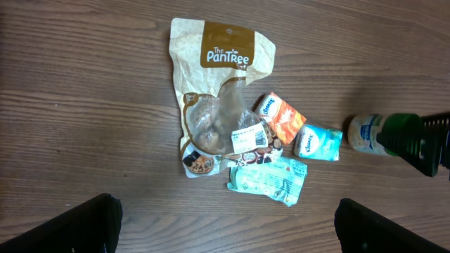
The answer for where the brown pouch @ (219, 78) is vertically in the image relative to the bottle @ (365, 132) is up.
The side of the image the teal tissue pack @ (318, 143) must move toward to reach the brown pouch @ (219, 78) is the left.
The orange packet @ (280, 119) is placed, relative to the bottle @ (365, 132), to the left in this shot.
The vertical direction in the picture that takes the brown pouch @ (219, 78) to the orange packet @ (280, 119) is down.
Toward the brown pouch @ (219, 78), the teal tissue pack @ (318, 143) must move in the image in this vertical direction: up.
